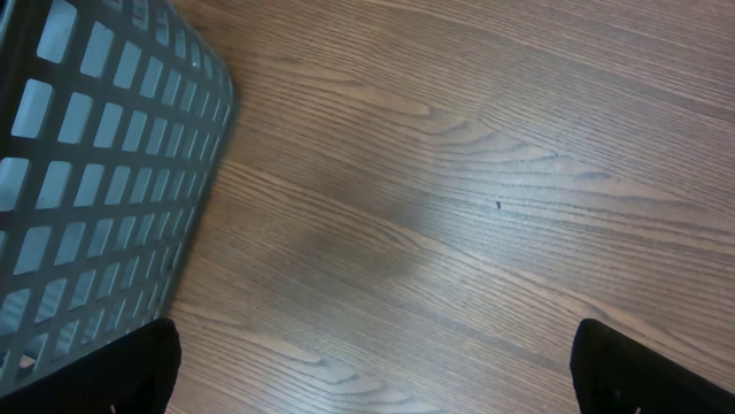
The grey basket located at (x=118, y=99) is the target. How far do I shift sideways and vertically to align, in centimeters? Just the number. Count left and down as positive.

(14.8, -3.4)

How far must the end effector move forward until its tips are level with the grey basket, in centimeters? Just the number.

15.3

